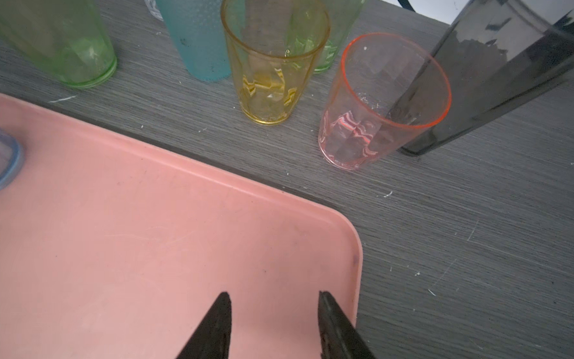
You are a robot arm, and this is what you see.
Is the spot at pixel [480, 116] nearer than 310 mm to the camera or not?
Yes
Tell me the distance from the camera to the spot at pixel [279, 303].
From the lens, the spot at pixel [279, 303] is about 173 mm away.
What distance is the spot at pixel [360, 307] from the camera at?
Measured from the camera, the spot at pixel [360, 307] is 184 mm away.
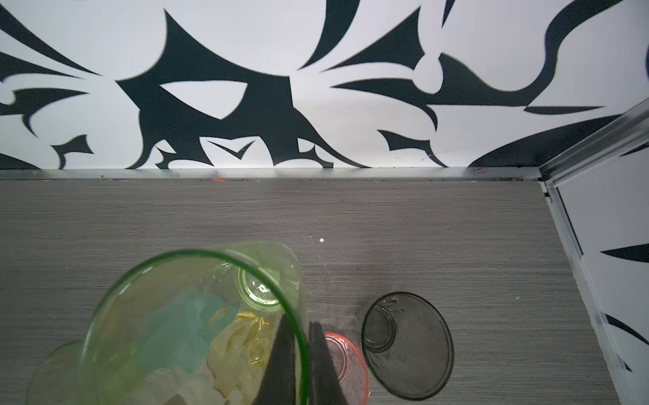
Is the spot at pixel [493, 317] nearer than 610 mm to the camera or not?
Yes
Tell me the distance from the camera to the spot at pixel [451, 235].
From the lens, the spot at pixel [451, 235] is about 385 mm away.
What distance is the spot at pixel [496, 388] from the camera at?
Measured from the camera, the spot at pixel [496, 388] is 308 mm away.
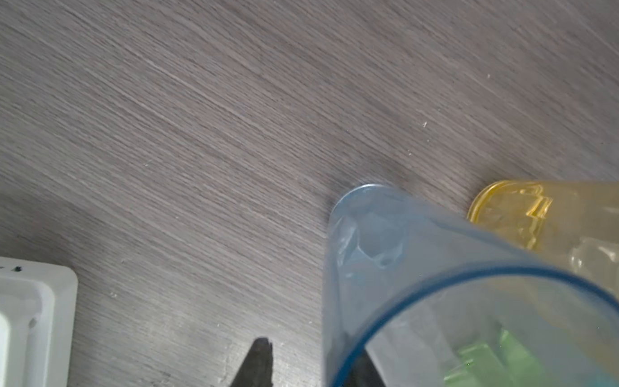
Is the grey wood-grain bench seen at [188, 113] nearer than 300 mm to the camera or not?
Yes
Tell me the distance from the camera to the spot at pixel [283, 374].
From the lens, the spot at pixel [283, 374] is about 226 mm away.
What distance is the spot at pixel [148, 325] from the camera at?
Measured from the camera, the spot at pixel [148, 325] is 208 mm away.
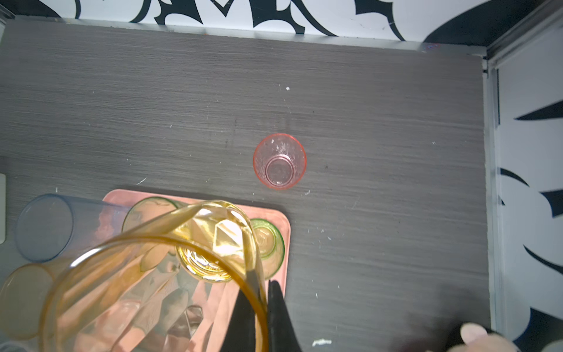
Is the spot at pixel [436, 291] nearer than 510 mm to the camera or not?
Yes
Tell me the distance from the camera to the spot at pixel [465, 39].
From the lens, the spot at pixel [465, 39] is about 420 mm away.
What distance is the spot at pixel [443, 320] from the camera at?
Measured from the camera, the spot at pixel [443, 320] is 341 mm away.
